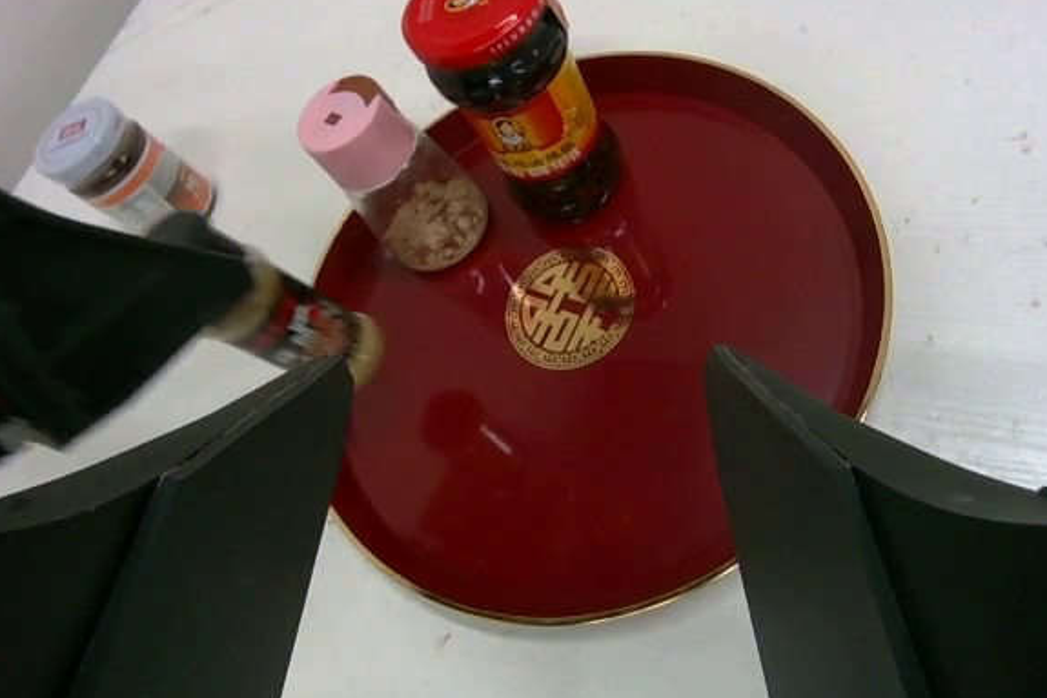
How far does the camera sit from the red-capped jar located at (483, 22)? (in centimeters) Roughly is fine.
29 cm
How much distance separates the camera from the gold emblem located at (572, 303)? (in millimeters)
369 mm
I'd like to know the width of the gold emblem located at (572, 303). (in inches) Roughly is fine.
3 in
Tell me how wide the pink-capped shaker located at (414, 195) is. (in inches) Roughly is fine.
2 in
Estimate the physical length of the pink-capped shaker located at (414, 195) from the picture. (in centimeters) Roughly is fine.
11 cm
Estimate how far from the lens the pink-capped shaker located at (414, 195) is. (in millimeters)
365 mm
